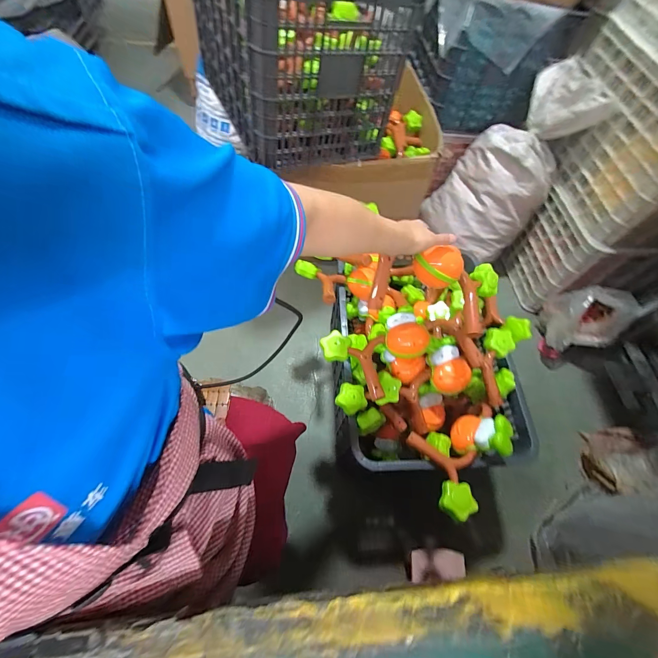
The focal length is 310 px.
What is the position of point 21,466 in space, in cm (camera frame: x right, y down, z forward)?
(-13.2, 5.9, 13.3)

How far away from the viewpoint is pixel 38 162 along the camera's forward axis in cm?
9.1

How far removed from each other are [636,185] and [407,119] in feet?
2.518

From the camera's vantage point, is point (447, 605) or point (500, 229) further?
point (500, 229)

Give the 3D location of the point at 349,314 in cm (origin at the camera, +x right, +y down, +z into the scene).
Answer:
(5.7, -4.1, 86.5)

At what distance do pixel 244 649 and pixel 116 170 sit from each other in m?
0.377

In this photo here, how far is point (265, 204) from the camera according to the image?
0.211 meters

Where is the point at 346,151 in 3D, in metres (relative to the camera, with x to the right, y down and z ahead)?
(0.052, -0.533, 0.938)

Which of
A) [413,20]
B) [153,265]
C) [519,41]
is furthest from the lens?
[519,41]

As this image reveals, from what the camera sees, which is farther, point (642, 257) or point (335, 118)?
point (642, 257)

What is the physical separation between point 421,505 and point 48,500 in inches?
40.37

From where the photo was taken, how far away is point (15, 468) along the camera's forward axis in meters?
0.132

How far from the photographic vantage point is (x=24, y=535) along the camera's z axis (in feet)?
0.472

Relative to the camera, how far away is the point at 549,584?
31.3 centimetres

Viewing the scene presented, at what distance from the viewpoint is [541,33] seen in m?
1.009

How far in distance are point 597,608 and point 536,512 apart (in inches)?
28.59

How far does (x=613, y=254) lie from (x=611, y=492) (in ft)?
2.374

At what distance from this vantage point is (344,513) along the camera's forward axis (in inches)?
37.15

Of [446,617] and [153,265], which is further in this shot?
[446,617]

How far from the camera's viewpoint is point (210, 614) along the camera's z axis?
285mm

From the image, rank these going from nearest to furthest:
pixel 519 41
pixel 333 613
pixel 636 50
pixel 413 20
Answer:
pixel 333 613
pixel 413 20
pixel 636 50
pixel 519 41

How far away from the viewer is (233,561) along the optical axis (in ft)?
1.219

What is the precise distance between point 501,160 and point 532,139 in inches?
4.73
